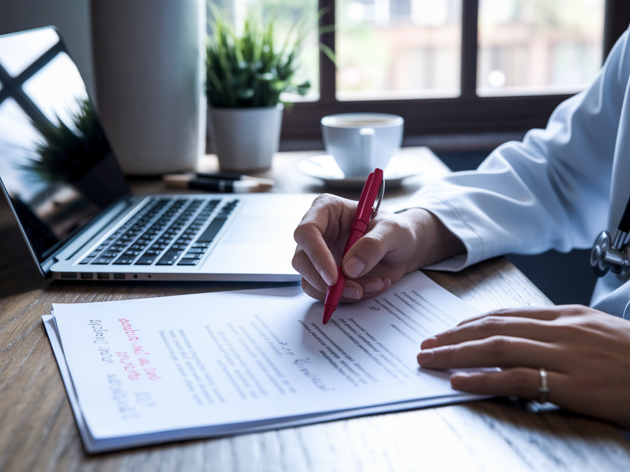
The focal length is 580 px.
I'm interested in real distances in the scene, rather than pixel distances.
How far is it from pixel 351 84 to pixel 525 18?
21.1 inches

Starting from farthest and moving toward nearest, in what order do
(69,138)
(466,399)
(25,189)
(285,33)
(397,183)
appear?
(285,33) > (397,183) > (69,138) > (25,189) > (466,399)

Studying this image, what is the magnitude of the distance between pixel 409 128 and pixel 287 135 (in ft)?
1.15

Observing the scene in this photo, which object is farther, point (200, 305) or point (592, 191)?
point (592, 191)

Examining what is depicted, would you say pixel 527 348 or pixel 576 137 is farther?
pixel 576 137

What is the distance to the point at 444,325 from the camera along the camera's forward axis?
507 mm

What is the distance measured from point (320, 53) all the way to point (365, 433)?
1369 mm

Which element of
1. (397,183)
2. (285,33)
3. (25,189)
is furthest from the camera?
(285,33)

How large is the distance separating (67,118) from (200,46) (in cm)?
36

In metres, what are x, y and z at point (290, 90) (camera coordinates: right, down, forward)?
(-0.05, -0.28, 1.13)

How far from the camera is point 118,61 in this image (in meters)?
1.04

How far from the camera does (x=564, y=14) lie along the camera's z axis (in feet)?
5.42

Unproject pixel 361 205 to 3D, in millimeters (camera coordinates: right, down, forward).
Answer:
(50, -33, 613)

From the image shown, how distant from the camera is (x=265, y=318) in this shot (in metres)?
0.53

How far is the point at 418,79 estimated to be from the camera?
5.55 feet

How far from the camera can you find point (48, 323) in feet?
1.75

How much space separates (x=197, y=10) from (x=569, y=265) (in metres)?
1.14

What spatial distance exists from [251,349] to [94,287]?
0.25 meters

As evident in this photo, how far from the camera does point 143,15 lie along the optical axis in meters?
1.02

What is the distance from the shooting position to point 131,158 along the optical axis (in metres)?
1.10

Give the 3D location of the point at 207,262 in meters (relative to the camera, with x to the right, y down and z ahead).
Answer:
(-0.12, 0.03, 0.65)

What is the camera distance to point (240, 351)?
1.52 feet

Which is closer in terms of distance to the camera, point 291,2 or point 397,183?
point 397,183
